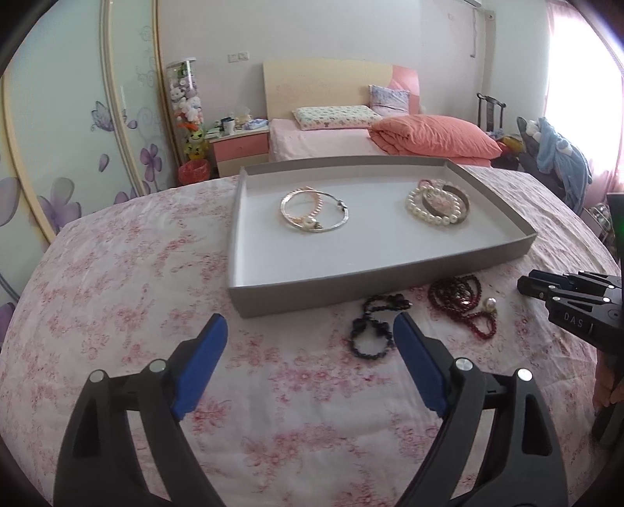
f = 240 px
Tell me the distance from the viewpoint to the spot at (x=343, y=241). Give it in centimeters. Approximately 22.8 cm.
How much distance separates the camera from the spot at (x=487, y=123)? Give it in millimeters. That's 1729 mm.
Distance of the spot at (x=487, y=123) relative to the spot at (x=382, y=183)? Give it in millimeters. Approximately 2598 mm.
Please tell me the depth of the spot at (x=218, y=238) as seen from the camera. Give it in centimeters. About 23.9 cm.
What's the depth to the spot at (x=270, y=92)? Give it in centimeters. Its depth is about 164.7 cm.
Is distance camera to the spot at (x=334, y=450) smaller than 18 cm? Yes.
